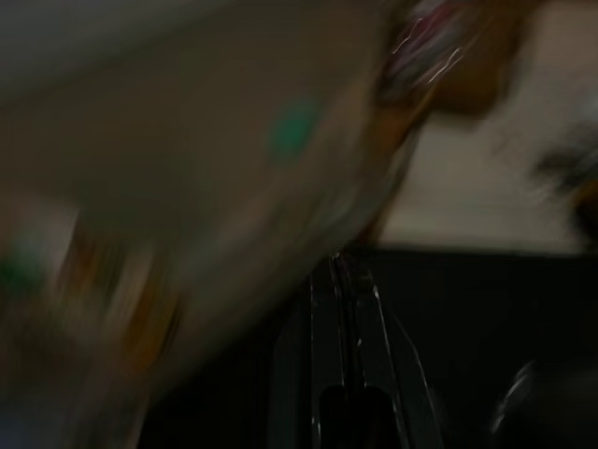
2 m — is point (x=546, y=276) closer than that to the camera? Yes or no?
Yes.
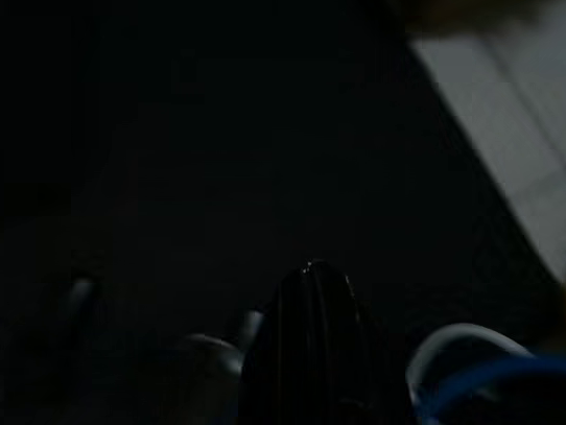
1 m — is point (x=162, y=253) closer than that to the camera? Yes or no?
Yes.
